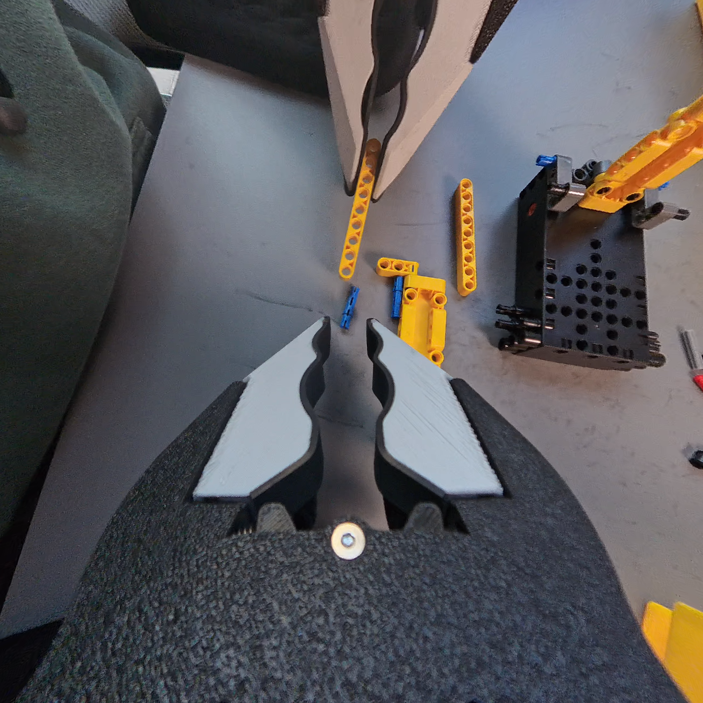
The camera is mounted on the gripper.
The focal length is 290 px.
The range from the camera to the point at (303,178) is 7 inches.
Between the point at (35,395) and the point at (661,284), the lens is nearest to the point at (35,395).
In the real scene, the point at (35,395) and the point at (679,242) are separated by 14 inches, point to point.
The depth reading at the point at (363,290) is 7 inches.
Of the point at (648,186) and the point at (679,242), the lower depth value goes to the point at (648,186).
